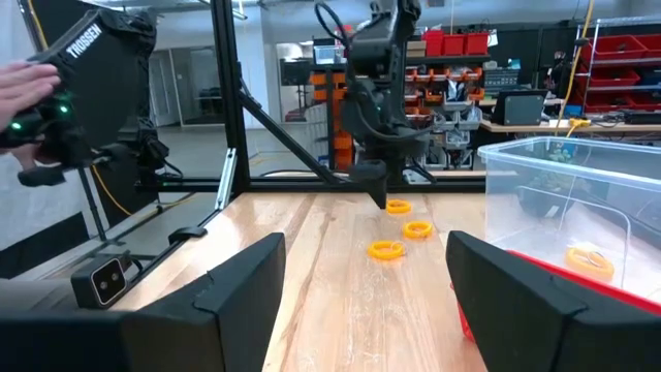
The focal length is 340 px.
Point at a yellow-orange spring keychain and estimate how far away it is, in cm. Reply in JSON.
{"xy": [386, 249], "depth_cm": 51.1}
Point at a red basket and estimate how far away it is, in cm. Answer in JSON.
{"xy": [616, 47], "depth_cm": 352.1}
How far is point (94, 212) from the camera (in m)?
2.449
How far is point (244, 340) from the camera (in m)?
0.071
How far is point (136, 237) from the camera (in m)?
2.546
